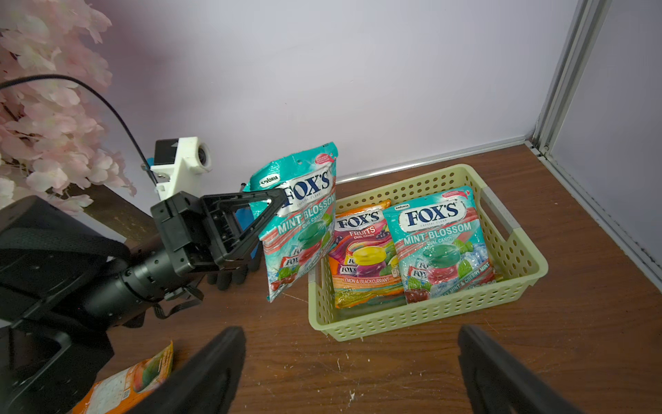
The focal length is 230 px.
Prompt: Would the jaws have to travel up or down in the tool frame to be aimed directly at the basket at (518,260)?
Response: Move the gripper down.

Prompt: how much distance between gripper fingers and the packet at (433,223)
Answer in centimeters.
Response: 30.2 centimeters away.

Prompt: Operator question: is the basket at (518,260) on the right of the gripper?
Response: Yes.

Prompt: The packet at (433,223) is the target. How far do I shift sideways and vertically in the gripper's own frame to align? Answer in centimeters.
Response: It's 14.1 centimeters to the right and 9.1 centimeters down.

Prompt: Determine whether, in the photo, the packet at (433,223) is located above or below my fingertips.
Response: In the photo, the packet at (433,223) is above the fingertips.

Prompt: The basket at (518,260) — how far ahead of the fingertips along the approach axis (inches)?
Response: About 7.5 inches, forward only.

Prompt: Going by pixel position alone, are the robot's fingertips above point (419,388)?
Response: Yes.

